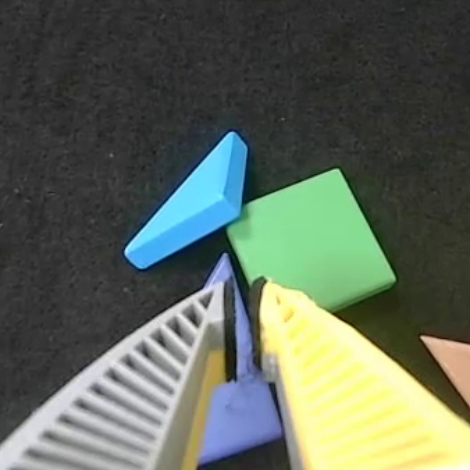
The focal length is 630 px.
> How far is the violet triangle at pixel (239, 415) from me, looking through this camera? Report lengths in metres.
The distance from the camera to the violet triangle at pixel (239, 415) is 0.149 m.
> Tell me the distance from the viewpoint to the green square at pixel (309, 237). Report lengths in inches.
Measured from the camera, the green square at pixel (309, 237) is 6.6 in away.
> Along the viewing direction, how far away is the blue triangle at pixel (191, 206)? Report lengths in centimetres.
Measured from the camera, the blue triangle at pixel (191, 206) is 16.5 cm away.
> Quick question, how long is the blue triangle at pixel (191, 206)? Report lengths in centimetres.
Based on the photo, the length of the blue triangle at pixel (191, 206) is estimated at 4.0 cm.
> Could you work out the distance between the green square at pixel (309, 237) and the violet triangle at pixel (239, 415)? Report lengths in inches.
The violet triangle at pixel (239, 415) lies at a distance from the green square at pixel (309, 237) of about 1.9 in.
